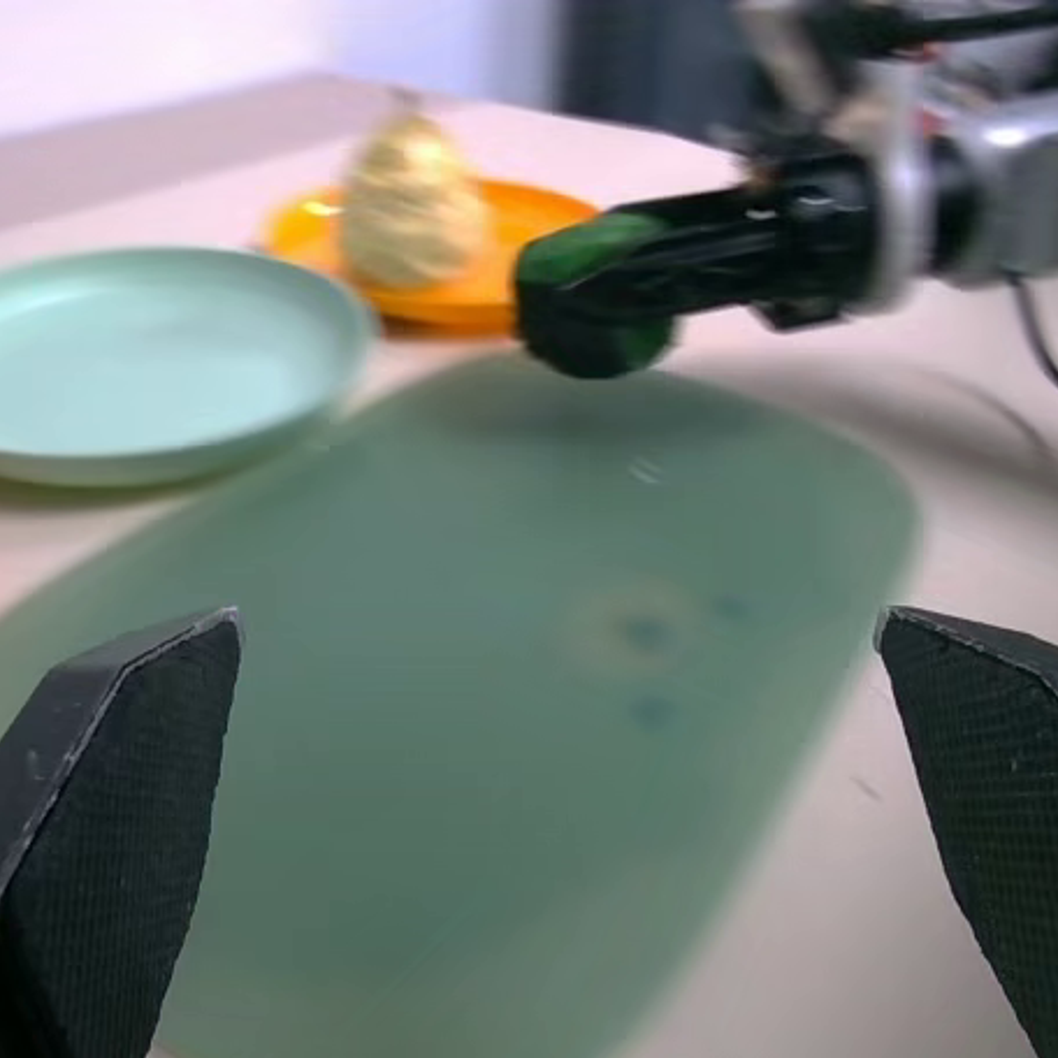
The yellow fruit @ (414, 221) measures 2.7 inches across.
The yellow fruit @ (414, 221) sits 15.8 inches from the camera.
